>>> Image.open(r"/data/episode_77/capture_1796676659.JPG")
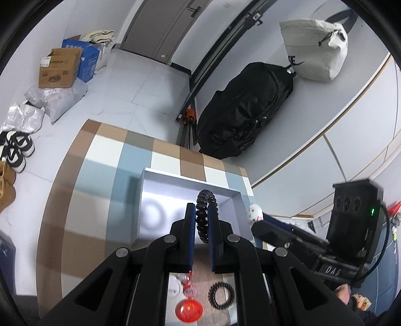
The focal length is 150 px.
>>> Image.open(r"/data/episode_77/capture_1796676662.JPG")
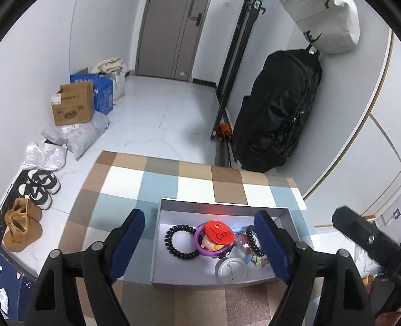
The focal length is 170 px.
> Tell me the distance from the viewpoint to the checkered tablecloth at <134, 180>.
About 264 millimeters.
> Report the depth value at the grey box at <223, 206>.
About 196 millimeters.
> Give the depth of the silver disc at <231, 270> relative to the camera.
About 183 millimeters.
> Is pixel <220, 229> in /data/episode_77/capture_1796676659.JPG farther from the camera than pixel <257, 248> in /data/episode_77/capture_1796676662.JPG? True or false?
False.
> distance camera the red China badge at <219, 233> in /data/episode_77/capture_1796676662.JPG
About 197 millimeters.
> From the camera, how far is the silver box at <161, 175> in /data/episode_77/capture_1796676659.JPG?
About 217 millimeters.
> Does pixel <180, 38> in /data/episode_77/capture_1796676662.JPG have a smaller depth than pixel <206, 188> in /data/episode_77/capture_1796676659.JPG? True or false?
False.
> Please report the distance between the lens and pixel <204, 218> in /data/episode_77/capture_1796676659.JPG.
About 117 millimeters.
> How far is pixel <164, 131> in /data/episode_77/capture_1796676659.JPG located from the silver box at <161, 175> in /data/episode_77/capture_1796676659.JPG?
About 885 millimeters.
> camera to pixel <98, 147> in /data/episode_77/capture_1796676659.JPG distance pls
About 239 millimeters.
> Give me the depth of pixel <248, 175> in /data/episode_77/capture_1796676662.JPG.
About 340 millimeters.
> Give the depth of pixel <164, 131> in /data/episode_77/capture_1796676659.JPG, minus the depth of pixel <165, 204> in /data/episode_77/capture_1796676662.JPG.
846 millimeters.
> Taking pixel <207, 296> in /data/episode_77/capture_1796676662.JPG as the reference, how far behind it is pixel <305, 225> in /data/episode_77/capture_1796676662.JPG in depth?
About 112 millimeters.
